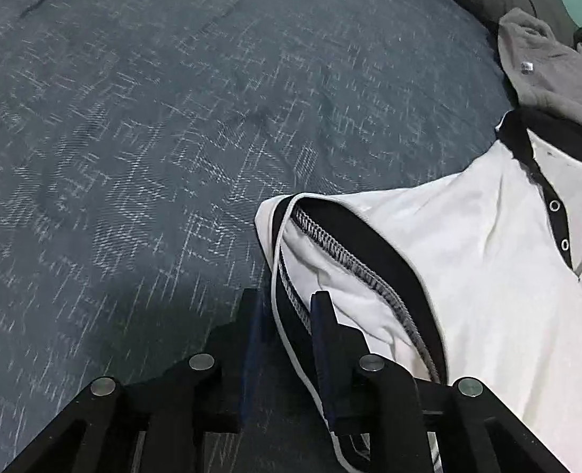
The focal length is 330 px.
the bed at (98, 116) depth estimate: 0.150 m
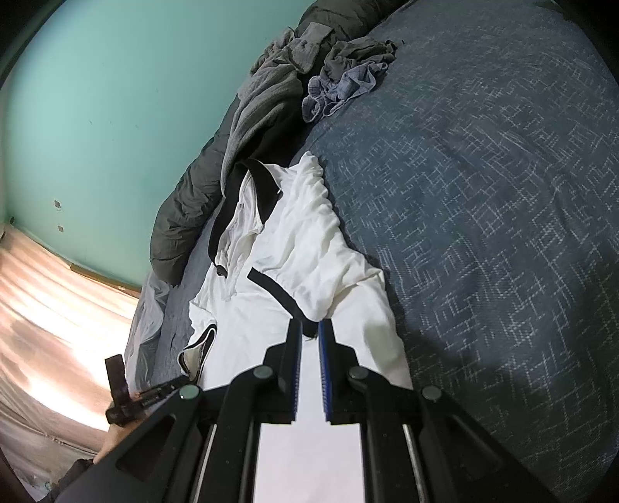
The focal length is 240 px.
the crumpled blue checked garment at (344, 89) depth estimate: 0.301 m
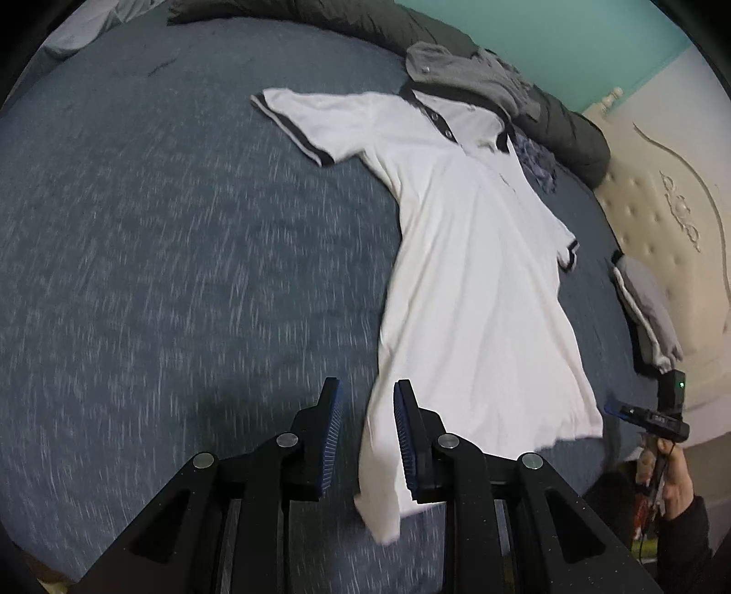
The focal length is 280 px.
the blue bed sheet at (160, 238) depth estimate: 0.173 m
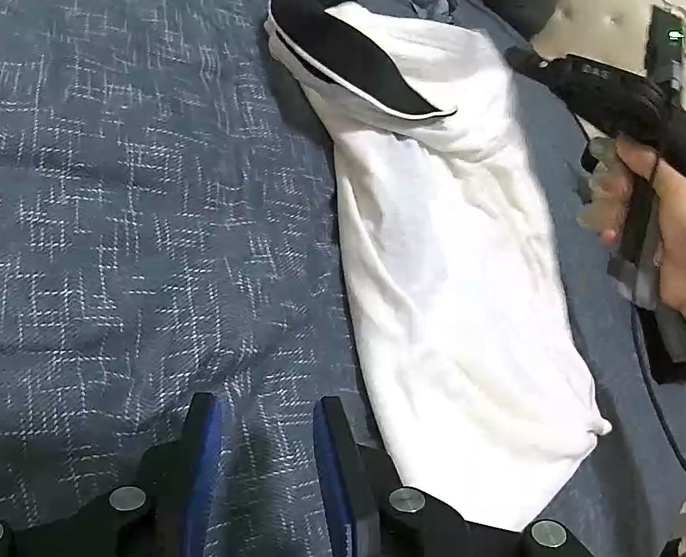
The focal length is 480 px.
the spot at pixel (12, 416) depth estimate: 0.101 m
